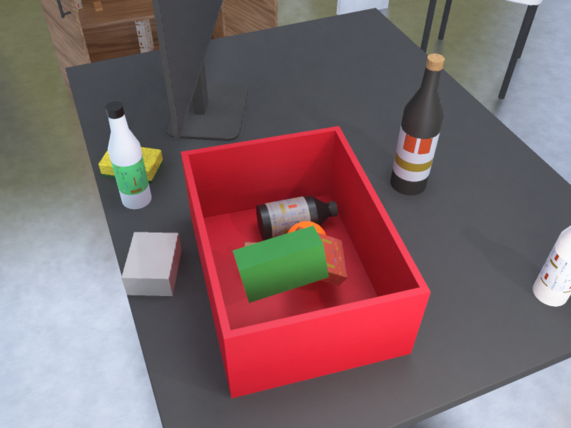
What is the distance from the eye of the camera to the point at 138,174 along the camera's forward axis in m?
1.112

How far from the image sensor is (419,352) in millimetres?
947

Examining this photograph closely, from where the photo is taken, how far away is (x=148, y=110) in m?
1.404

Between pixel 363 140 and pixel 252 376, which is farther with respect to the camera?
pixel 363 140

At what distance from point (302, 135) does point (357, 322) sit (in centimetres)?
39.2

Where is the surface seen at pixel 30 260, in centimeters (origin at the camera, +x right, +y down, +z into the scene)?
(-83.0, 15.0, 187.2)

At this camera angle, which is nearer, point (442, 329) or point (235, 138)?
point (442, 329)

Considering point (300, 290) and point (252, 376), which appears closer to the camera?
point (252, 376)

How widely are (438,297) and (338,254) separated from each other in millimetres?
201

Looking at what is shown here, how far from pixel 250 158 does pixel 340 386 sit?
0.439m

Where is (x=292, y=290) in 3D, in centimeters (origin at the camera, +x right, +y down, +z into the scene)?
(1.3, 13.7, 102.7)

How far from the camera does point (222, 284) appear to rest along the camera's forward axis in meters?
1.035

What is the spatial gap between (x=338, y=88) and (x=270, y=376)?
0.848 metres

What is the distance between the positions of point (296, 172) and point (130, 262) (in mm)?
358

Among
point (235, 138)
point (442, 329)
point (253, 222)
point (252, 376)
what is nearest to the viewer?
point (252, 376)

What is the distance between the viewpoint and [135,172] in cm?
110.4

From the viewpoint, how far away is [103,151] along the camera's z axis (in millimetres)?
1293

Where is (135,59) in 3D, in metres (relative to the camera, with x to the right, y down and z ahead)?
(-0.406, -0.420, 1.563)

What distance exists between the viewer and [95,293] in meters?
1.782

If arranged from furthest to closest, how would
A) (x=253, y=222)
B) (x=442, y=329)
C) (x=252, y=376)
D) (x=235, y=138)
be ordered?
(x=235, y=138)
(x=253, y=222)
(x=442, y=329)
(x=252, y=376)

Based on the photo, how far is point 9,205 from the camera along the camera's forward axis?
2043 mm

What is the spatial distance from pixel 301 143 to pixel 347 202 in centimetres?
14.3

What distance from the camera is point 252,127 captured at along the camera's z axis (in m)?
1.360
